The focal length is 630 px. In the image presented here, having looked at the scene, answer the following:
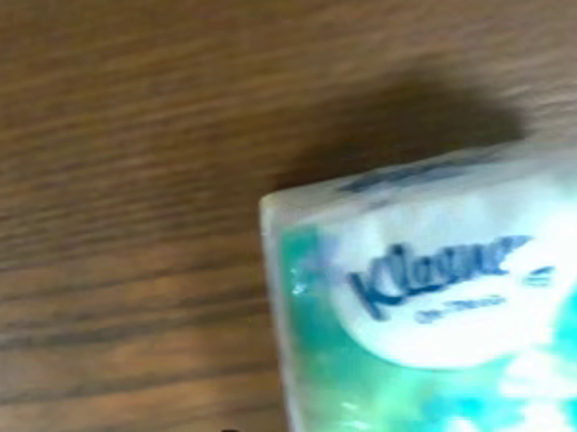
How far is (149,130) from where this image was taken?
11.0 cm

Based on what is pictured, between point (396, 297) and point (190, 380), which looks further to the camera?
point (190, 380)

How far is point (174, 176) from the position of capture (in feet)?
0.370

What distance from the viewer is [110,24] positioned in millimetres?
106

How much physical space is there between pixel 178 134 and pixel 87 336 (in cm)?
4.3

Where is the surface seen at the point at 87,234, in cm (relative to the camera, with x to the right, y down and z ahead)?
(-3.7, 0.3, 11.2)

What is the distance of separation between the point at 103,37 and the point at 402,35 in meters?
0.052

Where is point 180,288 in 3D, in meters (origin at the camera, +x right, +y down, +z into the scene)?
(-0.021, 0.014, 0.117)

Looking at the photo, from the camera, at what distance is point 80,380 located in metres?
0.118

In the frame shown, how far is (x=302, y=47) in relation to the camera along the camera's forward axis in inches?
4.36

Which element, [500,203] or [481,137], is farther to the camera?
[481,137]

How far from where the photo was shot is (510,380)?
0.093 metres

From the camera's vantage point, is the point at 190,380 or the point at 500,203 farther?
the point at 190,380

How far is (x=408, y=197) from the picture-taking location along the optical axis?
0.295ft

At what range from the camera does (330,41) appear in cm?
11.1

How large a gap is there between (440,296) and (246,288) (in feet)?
0.135

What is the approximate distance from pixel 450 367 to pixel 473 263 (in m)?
0.016

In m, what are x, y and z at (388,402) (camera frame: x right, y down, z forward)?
(0.015, 0.028, 0.094)

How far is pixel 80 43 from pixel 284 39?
0.035 metres

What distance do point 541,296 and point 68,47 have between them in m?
0.084

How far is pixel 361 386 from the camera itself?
0.093 meters
